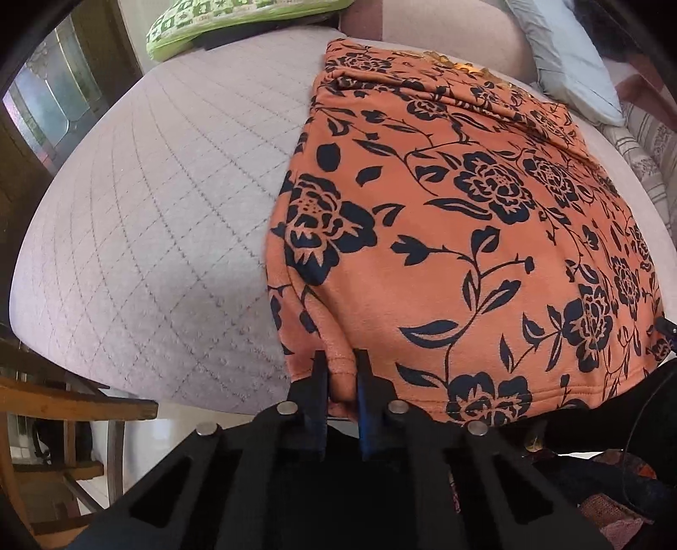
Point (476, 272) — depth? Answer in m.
0.135 m
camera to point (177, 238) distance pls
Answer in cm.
14.7 cm
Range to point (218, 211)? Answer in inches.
6.1 in
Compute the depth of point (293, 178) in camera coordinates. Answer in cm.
15.0 cm
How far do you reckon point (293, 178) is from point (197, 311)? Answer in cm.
9.9 cm
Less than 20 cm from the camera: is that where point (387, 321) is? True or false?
true
